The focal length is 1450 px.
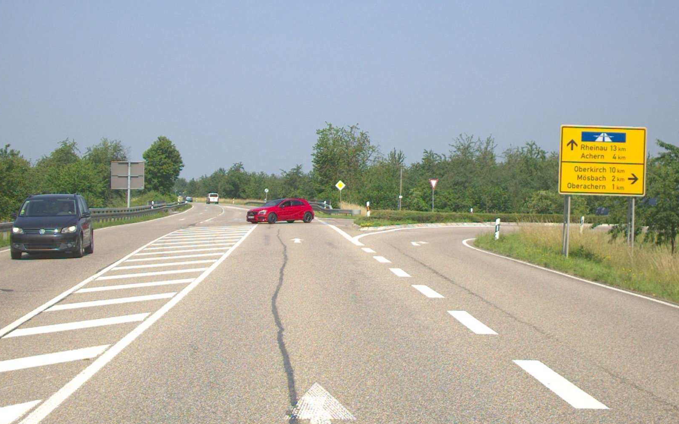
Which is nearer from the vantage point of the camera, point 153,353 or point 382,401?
point 382,401

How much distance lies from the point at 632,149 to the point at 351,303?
18003mm

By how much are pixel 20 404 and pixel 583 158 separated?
2902 cm

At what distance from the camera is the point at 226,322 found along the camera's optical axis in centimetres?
1848

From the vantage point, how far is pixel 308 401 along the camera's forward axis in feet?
37.1

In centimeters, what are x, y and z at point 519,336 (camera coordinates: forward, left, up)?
(1739, -216, -148)

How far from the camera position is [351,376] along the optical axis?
1299 cm

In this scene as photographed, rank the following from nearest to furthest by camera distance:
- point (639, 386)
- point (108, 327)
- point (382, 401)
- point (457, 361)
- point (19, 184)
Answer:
point (382, 401)
point (639, 386)
point (457, 361)
point (108, 327)
point (19, 184)

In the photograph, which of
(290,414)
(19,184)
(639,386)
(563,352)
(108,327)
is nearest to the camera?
(290,414)

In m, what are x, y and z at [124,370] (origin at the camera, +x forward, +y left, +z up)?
(13.22, 1.97, -1.44)

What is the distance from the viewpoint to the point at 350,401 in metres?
11.3

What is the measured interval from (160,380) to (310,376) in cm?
135

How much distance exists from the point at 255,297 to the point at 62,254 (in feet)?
47.3

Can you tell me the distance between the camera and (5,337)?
53.6 feet

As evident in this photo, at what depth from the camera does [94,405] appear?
10.9 metres

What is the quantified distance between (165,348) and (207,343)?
757 mm

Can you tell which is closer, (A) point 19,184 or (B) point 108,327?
(B) point 108,327

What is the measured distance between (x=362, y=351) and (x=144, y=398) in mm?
4251

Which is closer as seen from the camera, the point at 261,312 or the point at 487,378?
the point at 487,378

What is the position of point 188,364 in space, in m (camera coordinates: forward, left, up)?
(13.73, 1.43, -1.44)

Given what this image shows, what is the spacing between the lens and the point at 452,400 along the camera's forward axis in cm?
1167

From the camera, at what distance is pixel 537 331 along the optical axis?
18.2 meters

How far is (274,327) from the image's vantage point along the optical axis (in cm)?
1785
